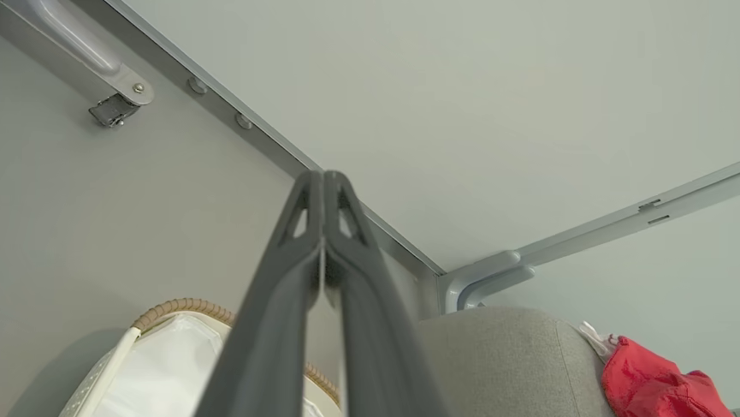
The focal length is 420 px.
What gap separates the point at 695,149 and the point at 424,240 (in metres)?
0.48

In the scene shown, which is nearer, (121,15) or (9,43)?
(9,43)

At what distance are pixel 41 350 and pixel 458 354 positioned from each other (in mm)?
521

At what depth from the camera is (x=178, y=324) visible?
386mm

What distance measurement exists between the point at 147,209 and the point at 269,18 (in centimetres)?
32.3

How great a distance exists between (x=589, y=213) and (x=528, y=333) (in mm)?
330

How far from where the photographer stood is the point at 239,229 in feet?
2.18

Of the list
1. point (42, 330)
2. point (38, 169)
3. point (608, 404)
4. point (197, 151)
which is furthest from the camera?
point (197, 151)

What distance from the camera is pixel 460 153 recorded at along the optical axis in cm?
73.9

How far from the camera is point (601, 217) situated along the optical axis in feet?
2.75

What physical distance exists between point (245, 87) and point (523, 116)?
0.45m

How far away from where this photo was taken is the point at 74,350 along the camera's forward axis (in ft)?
1.38

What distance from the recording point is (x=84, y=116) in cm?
52.0

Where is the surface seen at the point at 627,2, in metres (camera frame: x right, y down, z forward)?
(0.327, -0.261, 0.539)

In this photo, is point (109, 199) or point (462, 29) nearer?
point (109, 199)

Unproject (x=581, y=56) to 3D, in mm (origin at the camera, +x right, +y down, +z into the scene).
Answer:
(294, -213, 599)

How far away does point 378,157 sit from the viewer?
29.63 inches

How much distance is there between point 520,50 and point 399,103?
186 mm

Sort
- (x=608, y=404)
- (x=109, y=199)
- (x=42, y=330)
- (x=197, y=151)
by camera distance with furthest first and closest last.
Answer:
(x=197, y=151) → (x=608, y=404) → (x=109, y=199) → (x=42, y=330)

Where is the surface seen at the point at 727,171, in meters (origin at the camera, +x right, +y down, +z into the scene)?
(0.588, -0.062, 0.746)

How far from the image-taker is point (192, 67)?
2.054 ft

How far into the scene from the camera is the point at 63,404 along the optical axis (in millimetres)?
396

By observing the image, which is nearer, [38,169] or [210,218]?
[38,169]
